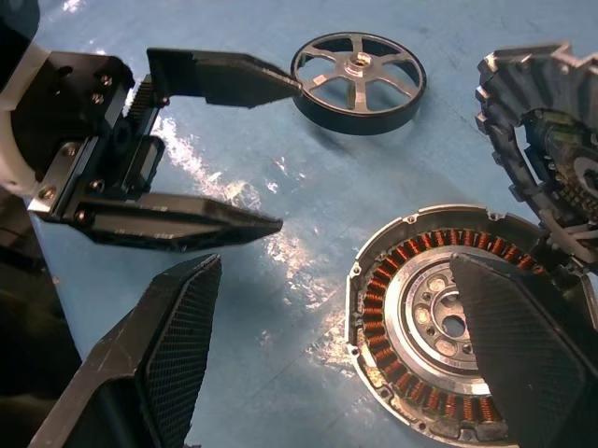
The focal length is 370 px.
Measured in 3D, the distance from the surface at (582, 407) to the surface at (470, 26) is 29 cm.
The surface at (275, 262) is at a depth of 21 cm.
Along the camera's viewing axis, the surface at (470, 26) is 27 cm out.
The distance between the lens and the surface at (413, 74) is 24 cm.
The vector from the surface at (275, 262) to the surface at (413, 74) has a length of 15 cm.
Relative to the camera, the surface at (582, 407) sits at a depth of 6 cm.
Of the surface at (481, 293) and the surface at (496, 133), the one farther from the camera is the surface at (496, 133).
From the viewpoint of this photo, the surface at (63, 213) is 13 cm away.
